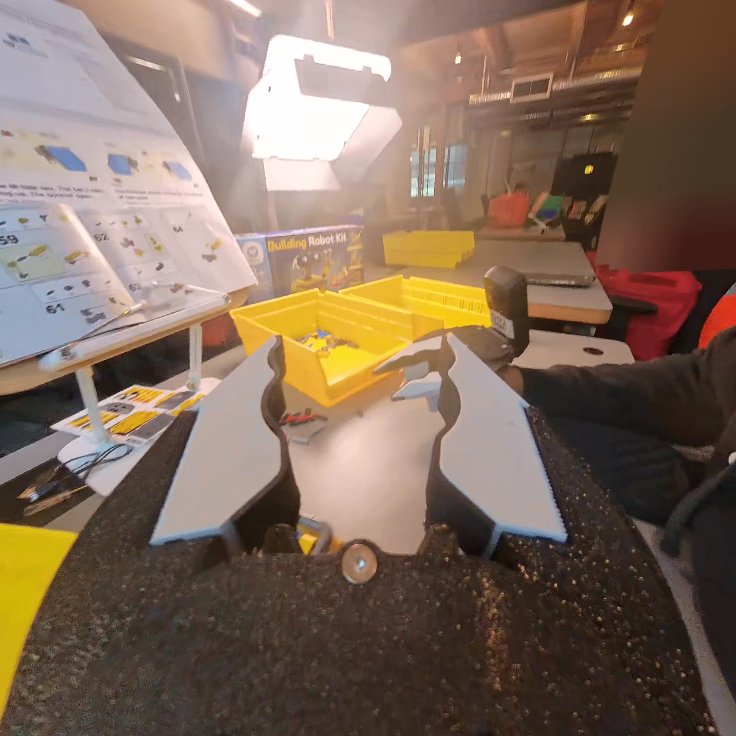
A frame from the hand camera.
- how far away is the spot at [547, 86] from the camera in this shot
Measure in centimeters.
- 473.6 cm
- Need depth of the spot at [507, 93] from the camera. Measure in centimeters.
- 490.2 cm
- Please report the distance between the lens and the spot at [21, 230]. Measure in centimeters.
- 27.6 cm
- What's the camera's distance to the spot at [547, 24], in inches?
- 162.0 in
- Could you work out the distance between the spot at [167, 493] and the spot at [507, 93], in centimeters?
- 690.7 cm
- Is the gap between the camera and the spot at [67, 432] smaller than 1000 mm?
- Yes
